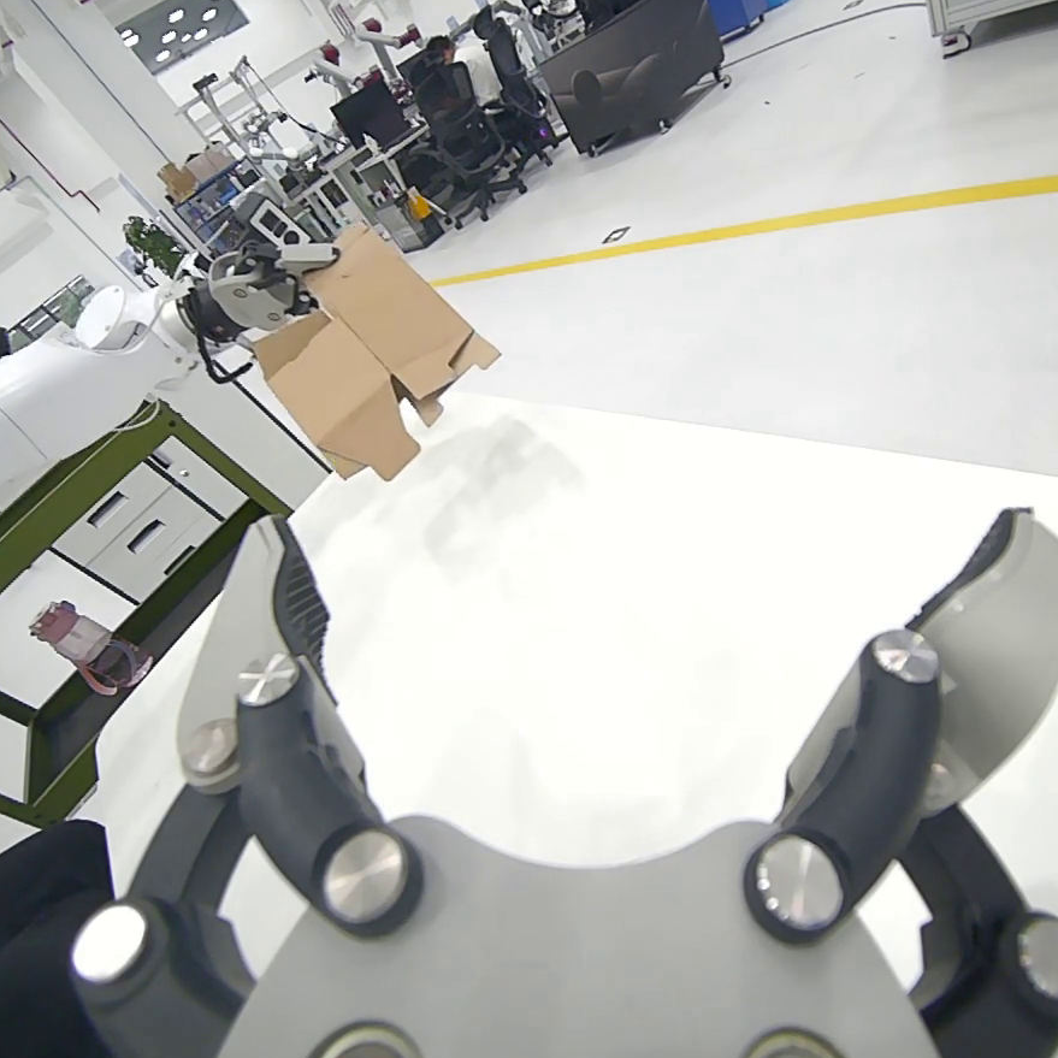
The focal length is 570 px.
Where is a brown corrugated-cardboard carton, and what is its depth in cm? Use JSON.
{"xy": [386, 336], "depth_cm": 47.2}
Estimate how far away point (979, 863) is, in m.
0.071
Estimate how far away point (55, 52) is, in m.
3.802
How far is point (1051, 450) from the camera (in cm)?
98.7
